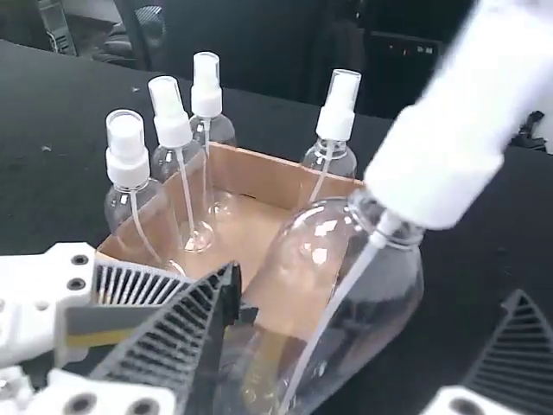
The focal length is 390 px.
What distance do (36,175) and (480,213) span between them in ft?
1.306

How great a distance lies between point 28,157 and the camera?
0.381 metres

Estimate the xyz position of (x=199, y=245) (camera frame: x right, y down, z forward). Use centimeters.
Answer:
(-6.1, 3.5, 32.8)

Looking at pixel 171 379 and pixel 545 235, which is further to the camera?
pixel 545 235

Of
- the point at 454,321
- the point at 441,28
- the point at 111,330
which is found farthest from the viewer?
the point at 441,28

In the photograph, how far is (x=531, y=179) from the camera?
363 mm

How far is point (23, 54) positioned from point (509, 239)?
609 mm

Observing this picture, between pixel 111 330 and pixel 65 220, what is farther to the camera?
pixel 65 220

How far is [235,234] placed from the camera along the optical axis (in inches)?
13.31

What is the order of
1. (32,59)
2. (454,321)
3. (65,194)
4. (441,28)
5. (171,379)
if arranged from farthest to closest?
(441,28)
(32,59)
(65,194)
(454,321)
(171,379)

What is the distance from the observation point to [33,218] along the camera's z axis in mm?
329

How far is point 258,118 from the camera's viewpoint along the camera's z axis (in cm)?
43.1

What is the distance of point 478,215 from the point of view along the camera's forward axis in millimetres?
335

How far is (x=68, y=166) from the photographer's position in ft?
1.223

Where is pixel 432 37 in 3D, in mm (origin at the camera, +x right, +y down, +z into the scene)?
(555, -574, 1363)

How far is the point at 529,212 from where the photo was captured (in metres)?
0.337

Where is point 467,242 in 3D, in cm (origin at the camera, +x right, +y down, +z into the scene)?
(15.7, 3.1, 31.6)

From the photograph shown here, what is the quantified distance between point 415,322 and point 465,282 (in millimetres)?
54

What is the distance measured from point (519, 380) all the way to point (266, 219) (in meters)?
0.285

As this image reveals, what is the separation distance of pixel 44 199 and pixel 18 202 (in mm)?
21

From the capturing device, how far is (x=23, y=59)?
1.697 feet

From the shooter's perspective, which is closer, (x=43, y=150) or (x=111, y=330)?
(x=111, y=330)

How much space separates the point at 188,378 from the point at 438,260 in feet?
0.866
